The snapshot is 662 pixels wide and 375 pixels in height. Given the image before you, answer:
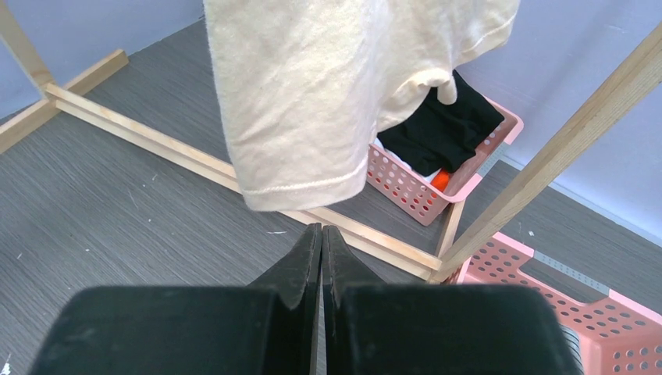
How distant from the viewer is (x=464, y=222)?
1.562ft

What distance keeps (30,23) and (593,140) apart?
714 mm

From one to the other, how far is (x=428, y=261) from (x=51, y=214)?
45.9 centimetres

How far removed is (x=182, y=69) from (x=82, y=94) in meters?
0.158

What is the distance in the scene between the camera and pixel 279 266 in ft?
0.313

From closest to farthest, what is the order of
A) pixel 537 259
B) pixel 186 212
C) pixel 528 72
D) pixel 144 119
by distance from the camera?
1. pixel 537 259
2. pixel 186 212
3. pixel 528 72
4. pixel 144 119

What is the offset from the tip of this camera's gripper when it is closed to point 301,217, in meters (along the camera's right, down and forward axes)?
(-0.029, 0.015, 0.286)

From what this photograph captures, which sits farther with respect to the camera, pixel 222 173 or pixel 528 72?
pixel 528 72

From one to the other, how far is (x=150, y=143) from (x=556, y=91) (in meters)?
0.571

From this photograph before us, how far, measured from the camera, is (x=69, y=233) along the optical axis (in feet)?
1.320

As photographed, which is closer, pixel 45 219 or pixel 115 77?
pixel 45 219

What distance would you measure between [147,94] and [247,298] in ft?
2.002

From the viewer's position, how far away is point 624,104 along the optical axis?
0.181 m

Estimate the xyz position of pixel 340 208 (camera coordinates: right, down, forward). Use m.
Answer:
(0.019, 0.023, 0.467)

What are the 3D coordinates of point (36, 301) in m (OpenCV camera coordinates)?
(-0.310, 0.117, 0.356)

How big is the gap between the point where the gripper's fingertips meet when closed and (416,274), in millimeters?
298

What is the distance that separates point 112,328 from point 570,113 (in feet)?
1.949

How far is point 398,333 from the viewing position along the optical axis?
32mm

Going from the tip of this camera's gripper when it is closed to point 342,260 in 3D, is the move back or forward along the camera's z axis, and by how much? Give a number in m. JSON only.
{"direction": "back", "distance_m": 0.050}

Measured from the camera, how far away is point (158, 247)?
405 millimetres

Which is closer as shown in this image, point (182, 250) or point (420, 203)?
point (182, 250)

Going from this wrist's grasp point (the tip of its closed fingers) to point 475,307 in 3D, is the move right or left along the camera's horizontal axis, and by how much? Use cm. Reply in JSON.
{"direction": "right", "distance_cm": 1.8}

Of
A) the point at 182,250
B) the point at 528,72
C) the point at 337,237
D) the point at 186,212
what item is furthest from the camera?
the point at 528,72

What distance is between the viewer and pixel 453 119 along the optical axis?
18.90 inches

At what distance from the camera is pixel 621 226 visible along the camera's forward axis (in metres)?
0.505

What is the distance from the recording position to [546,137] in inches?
20.47

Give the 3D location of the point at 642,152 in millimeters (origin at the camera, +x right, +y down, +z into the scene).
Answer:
(432, -53, 458)
